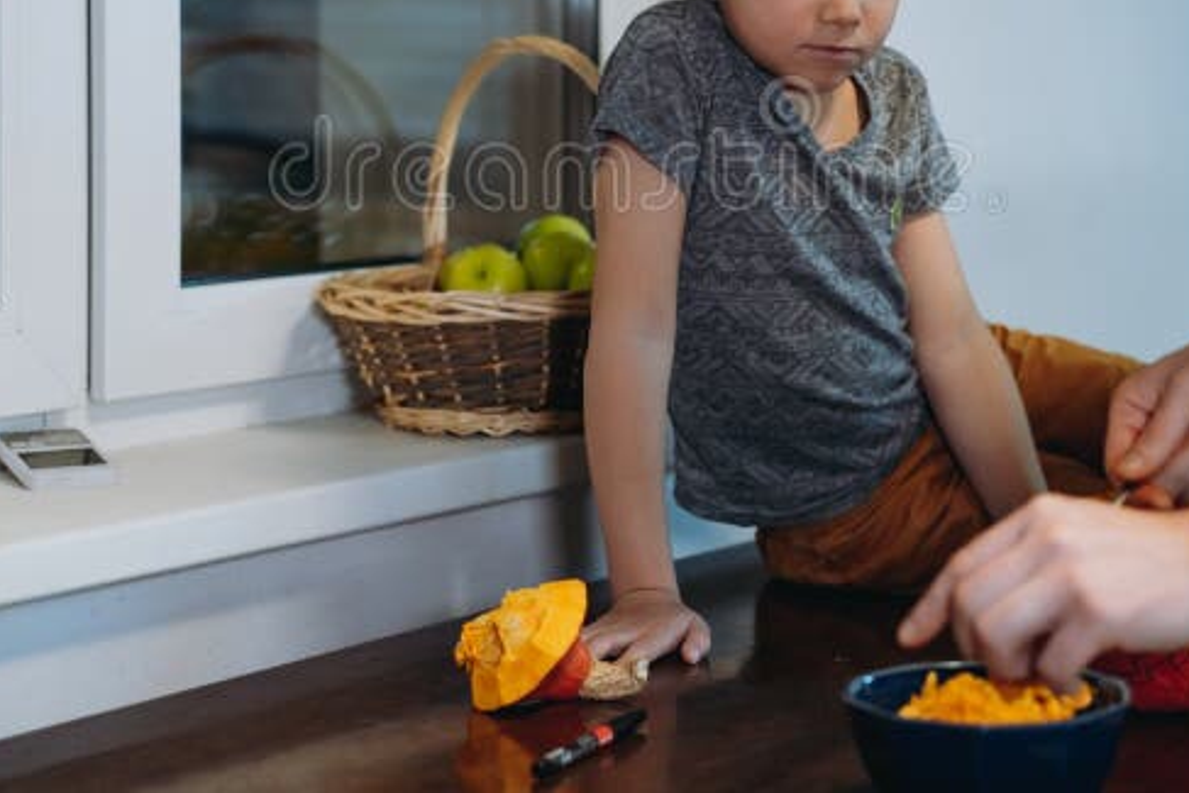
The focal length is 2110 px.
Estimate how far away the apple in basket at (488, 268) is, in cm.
172.0
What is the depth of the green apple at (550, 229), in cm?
181.9
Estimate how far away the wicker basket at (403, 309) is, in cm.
167.6
